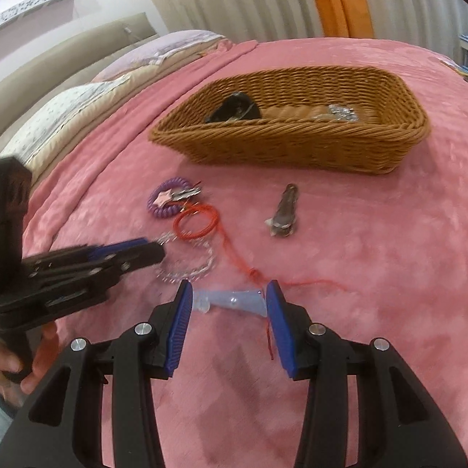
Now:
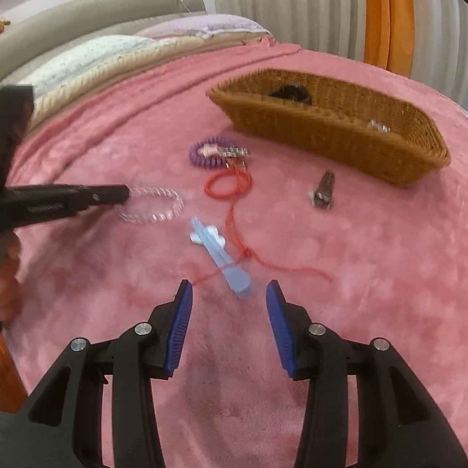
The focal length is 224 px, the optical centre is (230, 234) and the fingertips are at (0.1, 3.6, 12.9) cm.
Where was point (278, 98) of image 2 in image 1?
[215, 122]
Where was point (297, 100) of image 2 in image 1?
[241, 113]
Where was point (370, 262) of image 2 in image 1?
[347, 294]
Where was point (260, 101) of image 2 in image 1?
[199, 131]
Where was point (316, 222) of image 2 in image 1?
[277, 258]
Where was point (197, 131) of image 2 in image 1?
[155, 176]
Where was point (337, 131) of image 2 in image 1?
[284, 138]
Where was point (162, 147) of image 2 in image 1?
[126, 202]
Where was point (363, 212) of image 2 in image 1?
[334, 227]
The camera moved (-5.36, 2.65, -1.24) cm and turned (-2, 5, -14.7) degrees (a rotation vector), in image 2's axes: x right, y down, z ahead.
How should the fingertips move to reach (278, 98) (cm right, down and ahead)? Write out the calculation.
Match in image 1: (215, 122)
Lens distortion: too large to triangulate
Depth ≈ 25.4 cm
Right of the camera ≈ 6.3 cm
Down from the camera ≈ -18.1 cm
Offset = (right, down, depth) − fingertips = (6.3, -18.1, 25.4) − (0.1, 3.6, 12.9) = (6.2, -21.7, 12.5) cm
Between the fingers? no
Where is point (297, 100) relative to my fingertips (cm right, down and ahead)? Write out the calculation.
Match in image 1: (241, 113)
Lens distortion: too large to triangulate
Depth ≈ 24.2 cm
Right of the camera ≈ 8.6 cm
Down from the camera ≈ -17.3 cm
Offset = (right, down, depth) − fingertips = (8.6, -17.3, 24.2) − (0.1, 3.6, 12.9) = (8.5, -20.9, 11.3) cm
Between the fingers? no
